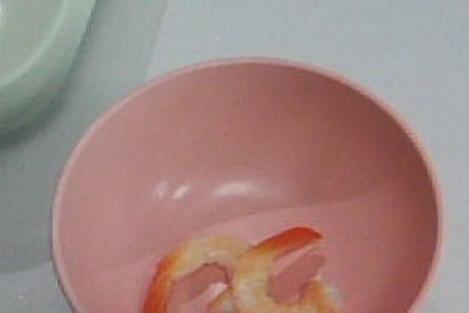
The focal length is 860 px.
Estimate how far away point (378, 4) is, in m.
0.42
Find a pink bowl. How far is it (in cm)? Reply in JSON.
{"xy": [251, 146], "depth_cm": 34.1}
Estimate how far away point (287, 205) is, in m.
0.35
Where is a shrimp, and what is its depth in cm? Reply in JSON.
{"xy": [200, 250], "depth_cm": 33.7}
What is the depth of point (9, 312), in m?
0.34
